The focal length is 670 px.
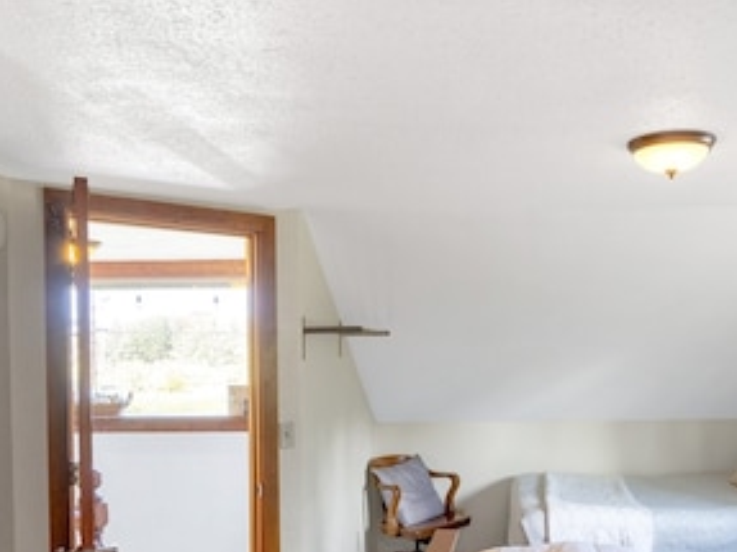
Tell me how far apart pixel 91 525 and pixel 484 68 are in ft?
5.92

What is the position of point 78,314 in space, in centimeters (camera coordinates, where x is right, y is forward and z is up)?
(-85, 233, -14)

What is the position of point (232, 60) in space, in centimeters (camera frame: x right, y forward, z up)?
(-28, 170, 47)

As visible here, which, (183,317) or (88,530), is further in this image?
(183,317)

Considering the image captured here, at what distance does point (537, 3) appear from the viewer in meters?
1.32

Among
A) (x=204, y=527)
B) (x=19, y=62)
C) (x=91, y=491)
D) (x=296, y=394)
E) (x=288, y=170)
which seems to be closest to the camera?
(x=19, y=62)

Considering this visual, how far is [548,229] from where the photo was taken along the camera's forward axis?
10.7 feet

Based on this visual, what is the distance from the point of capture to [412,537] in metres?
4.12

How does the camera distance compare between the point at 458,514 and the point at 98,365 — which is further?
the point at 98,365

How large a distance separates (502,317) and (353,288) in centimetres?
85

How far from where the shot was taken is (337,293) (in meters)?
3.83

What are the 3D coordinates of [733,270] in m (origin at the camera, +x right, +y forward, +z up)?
(1.97, 3.31, 0.04)

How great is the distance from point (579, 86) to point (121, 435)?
14.1 ft

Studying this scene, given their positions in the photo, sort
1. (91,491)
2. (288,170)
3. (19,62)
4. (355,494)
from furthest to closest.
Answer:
(355,494) → (288,170) → (91,491) → (19,62)

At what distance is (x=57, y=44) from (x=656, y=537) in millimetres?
3209

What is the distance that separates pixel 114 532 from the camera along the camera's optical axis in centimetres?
491

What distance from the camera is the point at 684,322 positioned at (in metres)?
3.65

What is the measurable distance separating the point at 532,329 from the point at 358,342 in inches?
41.6

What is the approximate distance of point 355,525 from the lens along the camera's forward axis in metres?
4.06

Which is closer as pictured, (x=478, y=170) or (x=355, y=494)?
(x=478, y=170)

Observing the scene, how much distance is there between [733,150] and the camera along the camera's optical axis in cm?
213

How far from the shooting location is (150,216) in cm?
301

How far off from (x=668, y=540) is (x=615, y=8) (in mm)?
2872
